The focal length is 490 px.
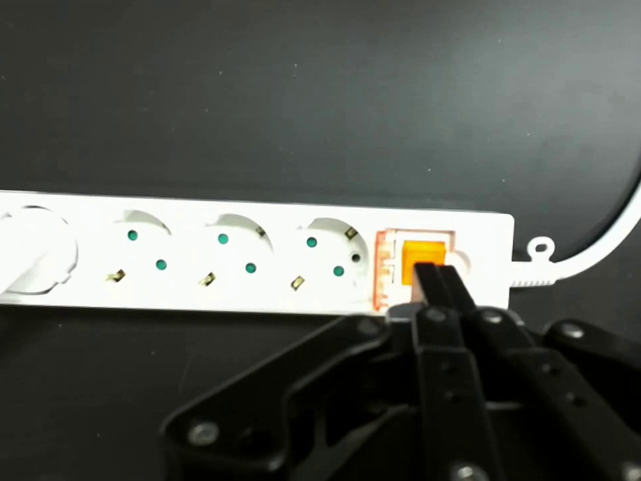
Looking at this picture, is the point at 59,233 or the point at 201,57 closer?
the point at 59,233

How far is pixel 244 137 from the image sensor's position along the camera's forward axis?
25.3 centimetres

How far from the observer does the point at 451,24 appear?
24.8 cm

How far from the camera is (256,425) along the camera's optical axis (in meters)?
0.089

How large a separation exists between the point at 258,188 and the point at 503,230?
0.123 metres

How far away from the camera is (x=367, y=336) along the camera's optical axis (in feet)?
0.383

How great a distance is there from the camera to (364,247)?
0.230 metres

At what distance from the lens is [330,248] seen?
0.760 feet

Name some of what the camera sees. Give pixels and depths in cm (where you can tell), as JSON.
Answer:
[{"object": "long flat white power strip", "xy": [493, 254], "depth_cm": 21.7}, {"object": "clear reddish cover", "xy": [379, 271]}, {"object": "white plug", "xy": [31, 254], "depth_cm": 21.5}]

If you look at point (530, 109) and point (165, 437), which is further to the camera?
point (530, 109)

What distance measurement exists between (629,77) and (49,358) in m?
0.336

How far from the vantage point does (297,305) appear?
9.07 inches

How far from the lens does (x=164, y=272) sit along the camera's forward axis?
9.22 inches

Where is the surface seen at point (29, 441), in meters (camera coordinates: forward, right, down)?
(0.267, -0.153, 0.106)

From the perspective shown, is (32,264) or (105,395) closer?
(32,264)

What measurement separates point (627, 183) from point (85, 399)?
0.309 meters

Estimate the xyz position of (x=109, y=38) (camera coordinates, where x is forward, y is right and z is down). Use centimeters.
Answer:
(25.0, -10.4, -10.0)

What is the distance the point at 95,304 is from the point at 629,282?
270 millimetres
